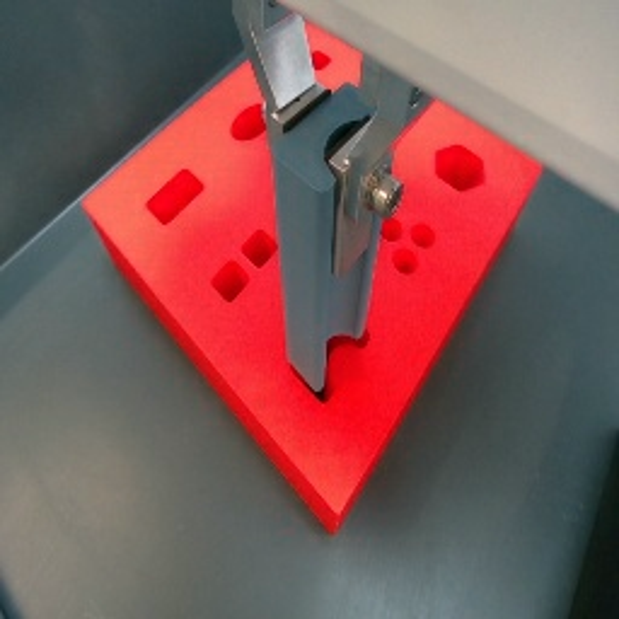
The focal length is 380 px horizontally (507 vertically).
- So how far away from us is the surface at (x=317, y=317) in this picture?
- The surface at (x=317, y=317) appears at a camera distance of 16 centimeters.
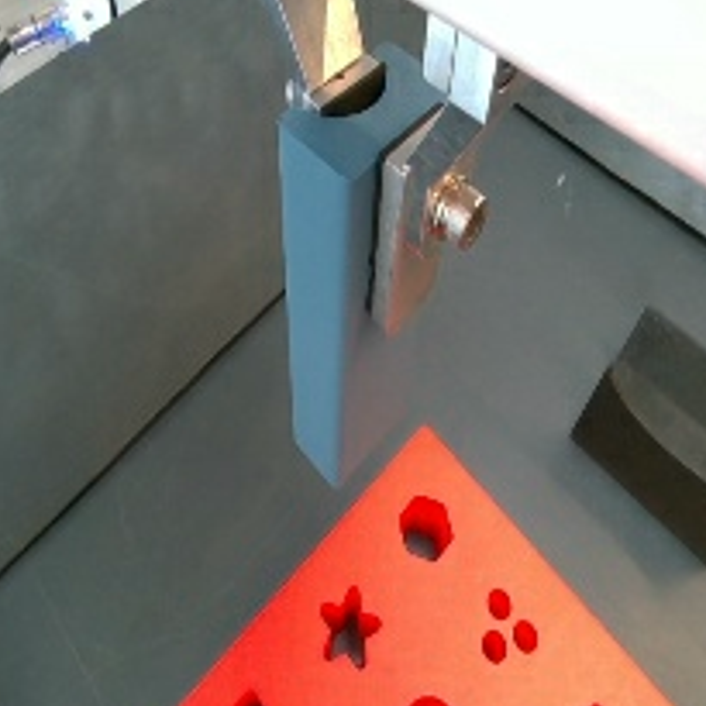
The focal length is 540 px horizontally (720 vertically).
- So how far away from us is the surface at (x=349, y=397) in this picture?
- The surface at (x=349, y=397) appears at a camera distance of 17 centimeters.
